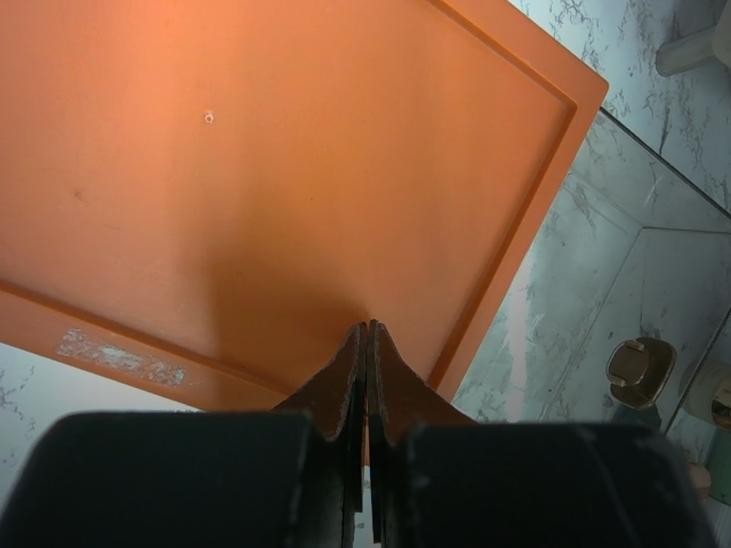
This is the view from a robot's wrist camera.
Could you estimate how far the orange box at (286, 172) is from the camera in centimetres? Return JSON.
{"value_cm": 13.9}
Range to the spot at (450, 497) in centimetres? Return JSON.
{"value_cm": 3.0}
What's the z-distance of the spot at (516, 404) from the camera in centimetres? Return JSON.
{"value_cm": 35.4}
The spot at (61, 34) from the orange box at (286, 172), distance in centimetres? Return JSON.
{"value_cm": 7.0}
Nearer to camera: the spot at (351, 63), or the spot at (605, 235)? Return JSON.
{"value": "spot at (351, 63)"}
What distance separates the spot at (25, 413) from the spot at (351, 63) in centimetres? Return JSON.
{"value_cm": 27.3}
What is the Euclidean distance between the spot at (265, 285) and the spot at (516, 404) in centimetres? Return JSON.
{"value_cm": 27.6}
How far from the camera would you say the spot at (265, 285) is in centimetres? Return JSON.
{"value_cm": 14.4}
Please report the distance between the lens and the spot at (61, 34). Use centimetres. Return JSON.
{"value_cm": 12.1}
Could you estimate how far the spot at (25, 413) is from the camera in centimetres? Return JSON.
{"value_cm": 25.9}
